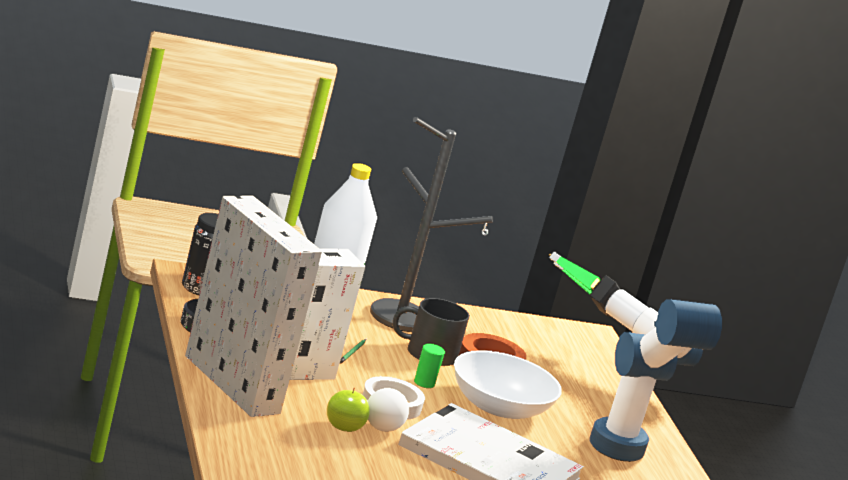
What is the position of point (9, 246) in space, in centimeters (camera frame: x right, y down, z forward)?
(-107.2, 1.7, 553.7)

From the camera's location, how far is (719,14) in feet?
17.305

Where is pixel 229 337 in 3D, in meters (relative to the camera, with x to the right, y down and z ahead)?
(-0.298, 0.149, 3.278)

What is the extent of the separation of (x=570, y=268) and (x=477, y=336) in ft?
0.691

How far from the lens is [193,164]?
642.5 centimetres

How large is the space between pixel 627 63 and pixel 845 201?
2.543 feet

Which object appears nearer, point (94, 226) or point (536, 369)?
point (536, 369)

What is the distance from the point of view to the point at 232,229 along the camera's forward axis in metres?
3.263

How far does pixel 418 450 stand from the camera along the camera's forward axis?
3266 millimetres

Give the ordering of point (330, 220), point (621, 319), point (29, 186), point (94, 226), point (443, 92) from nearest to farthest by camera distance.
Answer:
point (330, 220) → point (621, 319) → point (94, 226) → point (29, 186) → point (443, 92)

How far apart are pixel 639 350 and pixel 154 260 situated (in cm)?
88.0

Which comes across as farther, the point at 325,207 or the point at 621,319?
the point at 621,319

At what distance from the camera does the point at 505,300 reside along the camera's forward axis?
19.869ft

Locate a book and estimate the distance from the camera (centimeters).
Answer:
(483, 449), 329.1 centimeters

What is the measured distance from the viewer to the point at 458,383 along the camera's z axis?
3.458 metres

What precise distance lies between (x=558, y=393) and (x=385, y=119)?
387.8cm

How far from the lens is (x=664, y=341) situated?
3270 millimetres

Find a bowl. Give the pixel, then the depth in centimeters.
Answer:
(505,384), 355.6 centimeters

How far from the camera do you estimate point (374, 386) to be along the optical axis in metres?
3.417
